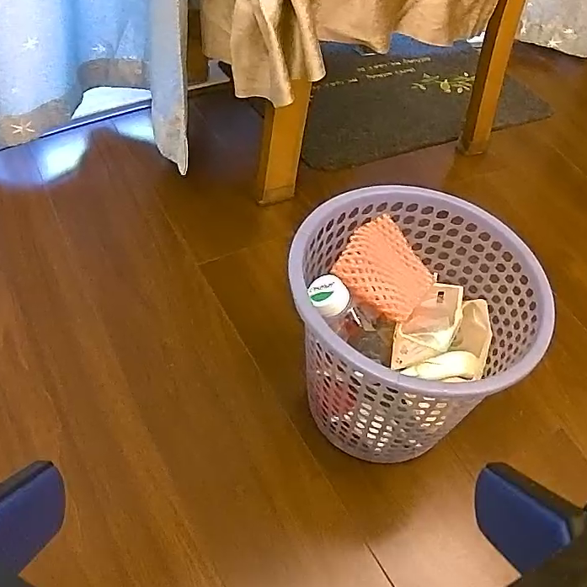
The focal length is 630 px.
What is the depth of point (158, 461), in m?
0.61
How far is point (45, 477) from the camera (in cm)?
12.2
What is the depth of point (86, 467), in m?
0.59
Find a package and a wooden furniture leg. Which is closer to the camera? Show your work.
Package: pixel (429, 329), depth ≈ 53.3 cm
Wooden furniture leg: pixel (285, 124), depth ≈ 72.1 cm
Compare the depths: 53.3 < 72.1
Closer to the camera: package
